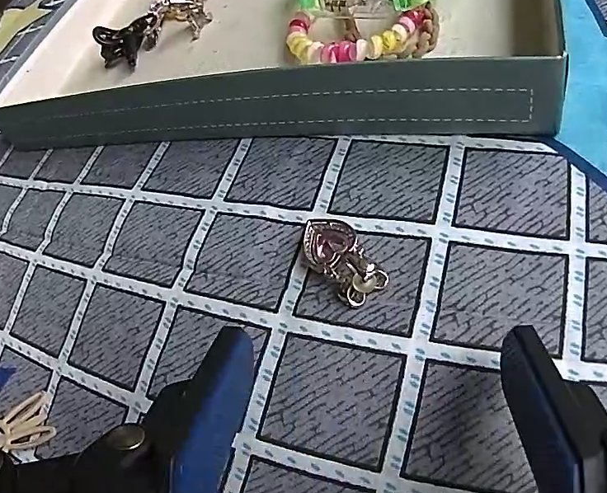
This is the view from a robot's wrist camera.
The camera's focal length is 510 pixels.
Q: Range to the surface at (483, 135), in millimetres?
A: About 170 mm.
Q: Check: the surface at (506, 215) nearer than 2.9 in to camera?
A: nope
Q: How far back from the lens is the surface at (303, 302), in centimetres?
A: I'd say 15.8 cm.
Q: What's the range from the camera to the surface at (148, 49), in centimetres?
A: It's roughly 26.5 cm from the lens.
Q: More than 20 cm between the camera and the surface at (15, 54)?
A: yep
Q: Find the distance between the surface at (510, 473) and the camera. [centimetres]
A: Looks like 11.3 cm.
